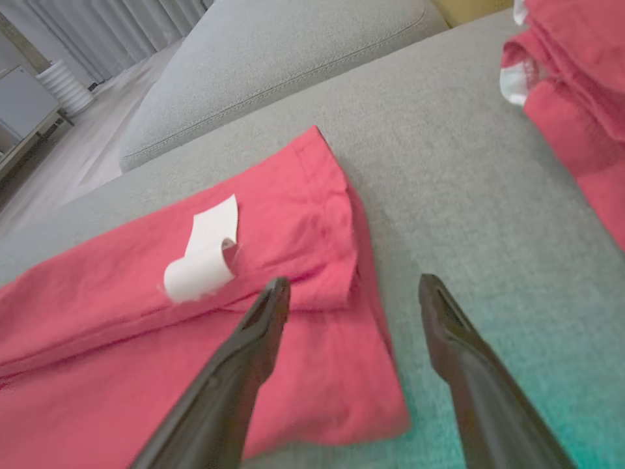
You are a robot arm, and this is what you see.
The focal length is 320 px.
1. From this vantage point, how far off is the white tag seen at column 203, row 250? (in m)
0.132
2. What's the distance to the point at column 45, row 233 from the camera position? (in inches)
12.3
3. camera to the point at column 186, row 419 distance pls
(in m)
0.061
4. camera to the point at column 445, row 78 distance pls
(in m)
0.205
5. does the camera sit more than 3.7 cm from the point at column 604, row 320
Yes
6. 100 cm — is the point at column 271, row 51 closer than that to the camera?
Yes
